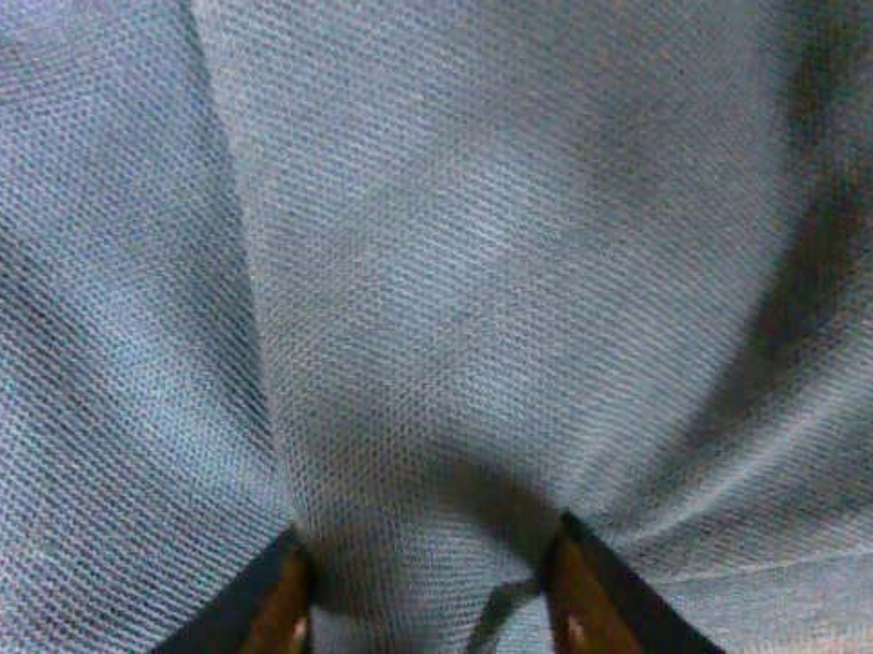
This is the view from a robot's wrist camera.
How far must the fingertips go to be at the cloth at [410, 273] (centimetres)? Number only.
4.5
